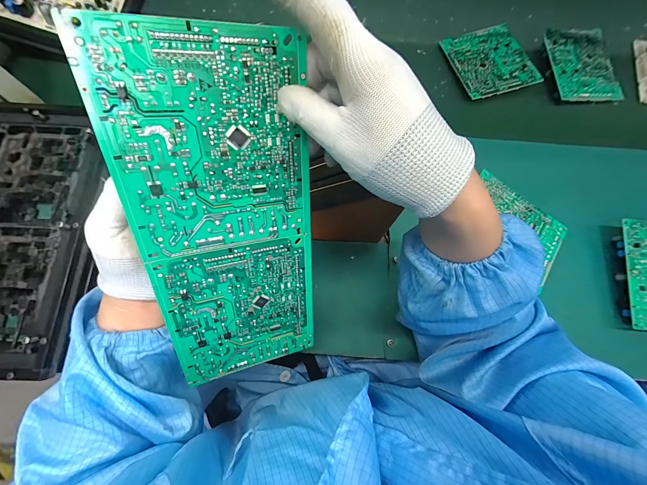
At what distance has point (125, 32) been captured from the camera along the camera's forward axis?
14.4cm

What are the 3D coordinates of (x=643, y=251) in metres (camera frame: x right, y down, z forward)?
(0.419, 0.012, 0.358)

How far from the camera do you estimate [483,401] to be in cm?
23.8

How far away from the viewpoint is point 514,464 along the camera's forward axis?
183 millimetres

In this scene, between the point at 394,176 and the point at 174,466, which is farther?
the point at 174,466

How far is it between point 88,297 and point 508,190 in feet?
1.681

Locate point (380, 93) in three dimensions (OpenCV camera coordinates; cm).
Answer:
(2.9, -7.7, 14.1)

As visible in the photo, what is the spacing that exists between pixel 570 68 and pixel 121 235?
69.6cm

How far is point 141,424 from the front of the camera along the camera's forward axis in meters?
0.223

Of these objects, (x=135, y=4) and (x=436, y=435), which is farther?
(x=135, y=4)

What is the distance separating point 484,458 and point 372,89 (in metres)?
0.261

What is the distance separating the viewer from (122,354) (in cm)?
22.7

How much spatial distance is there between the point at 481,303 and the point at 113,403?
0.295 metres

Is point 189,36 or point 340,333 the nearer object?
point 189,36

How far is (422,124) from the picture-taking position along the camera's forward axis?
148 millimetres

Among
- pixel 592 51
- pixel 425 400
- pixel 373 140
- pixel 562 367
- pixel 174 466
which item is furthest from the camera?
pixel 592 51

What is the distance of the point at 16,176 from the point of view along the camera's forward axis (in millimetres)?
357

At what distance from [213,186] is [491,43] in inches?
22.18

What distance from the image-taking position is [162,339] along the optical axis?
244mm

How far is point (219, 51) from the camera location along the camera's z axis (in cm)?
16.3

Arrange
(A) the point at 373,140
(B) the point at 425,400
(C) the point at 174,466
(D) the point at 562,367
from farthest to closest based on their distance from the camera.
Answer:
(B) the point at 425,400, (D) the point at 562,367, (C) the point at 174,466, (A) the point at 373,140

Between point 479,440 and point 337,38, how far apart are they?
0.287 metres

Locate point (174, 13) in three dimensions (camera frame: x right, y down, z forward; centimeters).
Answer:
(-27.8, -42.8, 51.0)
